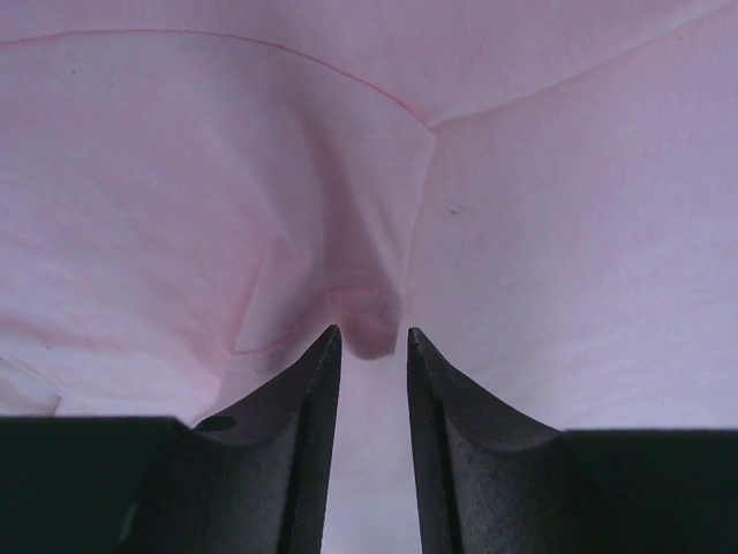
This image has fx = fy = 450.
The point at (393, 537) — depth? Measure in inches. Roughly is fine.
10 inches
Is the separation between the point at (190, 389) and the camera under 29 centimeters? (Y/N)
Y
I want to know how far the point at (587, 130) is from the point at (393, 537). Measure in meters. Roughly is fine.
0.24 meters
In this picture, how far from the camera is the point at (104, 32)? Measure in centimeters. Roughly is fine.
11 centimeters
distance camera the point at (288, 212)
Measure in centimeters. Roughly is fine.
14 centimeters
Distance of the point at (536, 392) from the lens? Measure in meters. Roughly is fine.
0.19 meters
